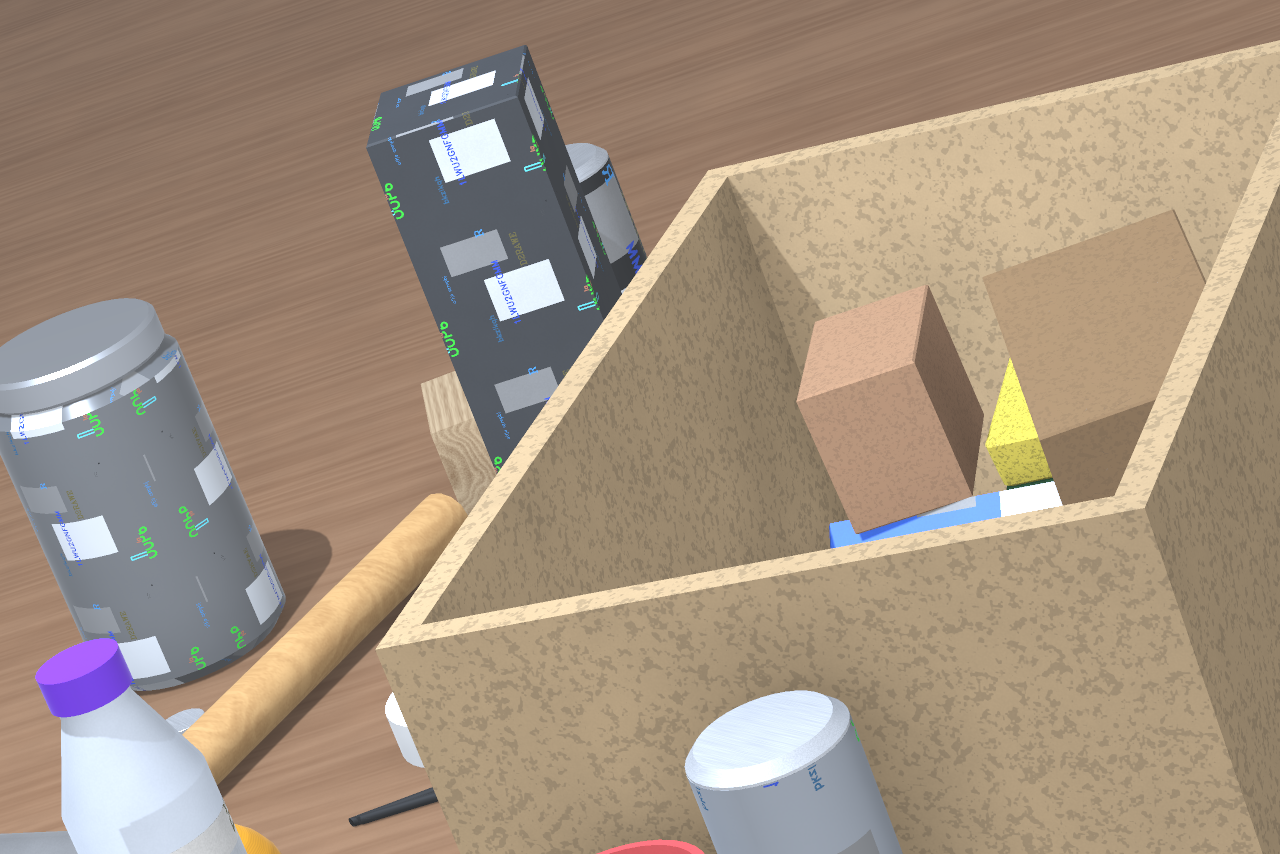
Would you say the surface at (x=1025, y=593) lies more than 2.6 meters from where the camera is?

No

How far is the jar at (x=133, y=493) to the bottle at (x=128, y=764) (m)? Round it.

0.4 meters

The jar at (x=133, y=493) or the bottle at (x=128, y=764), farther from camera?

The jar

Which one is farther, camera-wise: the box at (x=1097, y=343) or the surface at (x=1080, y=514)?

The box at (x=1097, y=343)

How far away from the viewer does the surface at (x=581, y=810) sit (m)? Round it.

1.4 meters

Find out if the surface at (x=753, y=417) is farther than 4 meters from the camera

No

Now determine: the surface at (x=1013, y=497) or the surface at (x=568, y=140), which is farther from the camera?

The surface at (x=568, y=140)

